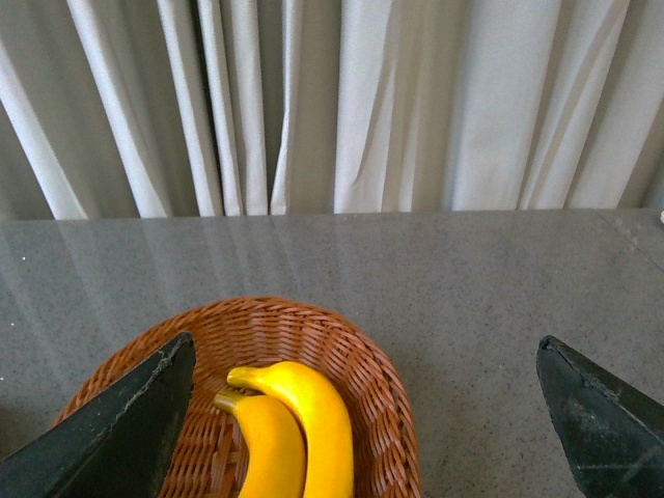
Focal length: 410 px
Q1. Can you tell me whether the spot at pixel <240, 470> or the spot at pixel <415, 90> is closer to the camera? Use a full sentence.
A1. Between the spot at pixel <240, 470> and the spot at pixel <415, 90>, the lens is nearest to the spot at pixel <240, 470>.

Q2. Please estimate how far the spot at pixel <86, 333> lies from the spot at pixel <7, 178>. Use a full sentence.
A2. The distance from the spot at pixel <86, 333> to the spot at pixel <7, 178> is 367 mm.

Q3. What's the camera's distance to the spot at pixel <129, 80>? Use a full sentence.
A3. The depth of the spot at pixel <129, 80> is 553 mm.

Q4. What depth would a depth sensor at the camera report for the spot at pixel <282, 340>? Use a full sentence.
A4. The distance from the camera to the spot at pixel <282, 340> is 375 mm.

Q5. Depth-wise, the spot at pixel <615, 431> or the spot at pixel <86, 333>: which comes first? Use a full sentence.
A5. Between the spot at pixel <615, 431> and the spot at pixel <86, 333>, the lens is nearest to the spot at pixel <615, 431>.

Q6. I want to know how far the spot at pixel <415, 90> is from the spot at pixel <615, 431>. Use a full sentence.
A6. In the real scene, the spot at pixel <415, 90> and the spot at pixel <615, 431> are separated by 536 mm, point to point.

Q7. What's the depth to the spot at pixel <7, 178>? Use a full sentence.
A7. The spot at pixel <7, 178> appears at a camera distance of 636 mm.

